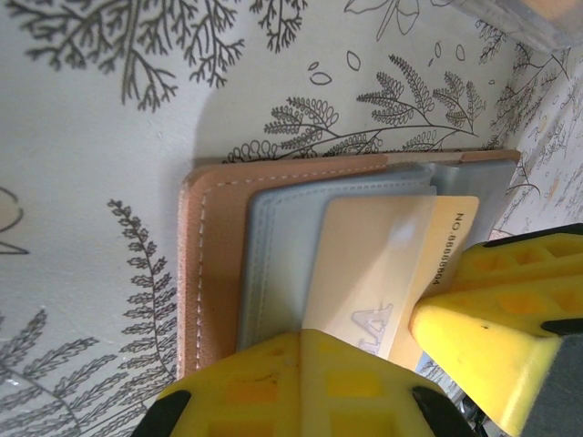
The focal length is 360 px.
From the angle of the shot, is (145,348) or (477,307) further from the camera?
(477,307)

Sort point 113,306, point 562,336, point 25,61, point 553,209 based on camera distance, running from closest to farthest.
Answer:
1. point 25,61
2. point 113,306
3. point 562,336
4. point 553,209

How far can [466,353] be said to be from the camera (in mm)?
103

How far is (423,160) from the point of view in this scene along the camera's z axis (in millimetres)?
111

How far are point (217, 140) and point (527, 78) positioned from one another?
0.144 meters

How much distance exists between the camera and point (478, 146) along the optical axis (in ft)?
0.461

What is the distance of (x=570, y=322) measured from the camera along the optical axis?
8.8cm

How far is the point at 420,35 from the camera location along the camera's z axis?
91 mm

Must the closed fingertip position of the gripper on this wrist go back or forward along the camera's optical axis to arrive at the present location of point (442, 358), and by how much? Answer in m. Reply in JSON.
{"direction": "forward", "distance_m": 0.018}

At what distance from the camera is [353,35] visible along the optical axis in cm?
7.7

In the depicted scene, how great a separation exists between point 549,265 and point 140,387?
0.121 m

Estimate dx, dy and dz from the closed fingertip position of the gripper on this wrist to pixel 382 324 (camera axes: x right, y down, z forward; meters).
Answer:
(0.027, 0.000, 0.022)

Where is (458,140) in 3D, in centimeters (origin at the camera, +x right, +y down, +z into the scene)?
(5.9, -2.8, 12.8)

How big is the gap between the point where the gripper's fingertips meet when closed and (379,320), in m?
0.032

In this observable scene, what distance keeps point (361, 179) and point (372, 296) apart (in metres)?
0.039

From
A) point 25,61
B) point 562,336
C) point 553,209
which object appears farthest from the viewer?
point 553,209

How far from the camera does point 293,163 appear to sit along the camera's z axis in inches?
2.98

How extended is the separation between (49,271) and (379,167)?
7.7 centimetres

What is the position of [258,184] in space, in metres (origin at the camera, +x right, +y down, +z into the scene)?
(-0.007, -0.007, 0.071)

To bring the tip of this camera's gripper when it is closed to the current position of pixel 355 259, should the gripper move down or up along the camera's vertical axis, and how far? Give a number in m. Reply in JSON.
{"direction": "up", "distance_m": 0.023}

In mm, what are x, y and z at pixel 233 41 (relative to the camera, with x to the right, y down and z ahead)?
(-10, -30, 60)

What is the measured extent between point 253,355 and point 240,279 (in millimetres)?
17

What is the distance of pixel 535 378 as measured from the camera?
9.0 cm

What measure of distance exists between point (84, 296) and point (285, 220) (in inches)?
1.55

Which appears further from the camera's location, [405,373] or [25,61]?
[405,373]

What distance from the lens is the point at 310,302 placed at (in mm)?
91

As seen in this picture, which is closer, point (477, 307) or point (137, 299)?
point (137, 299)
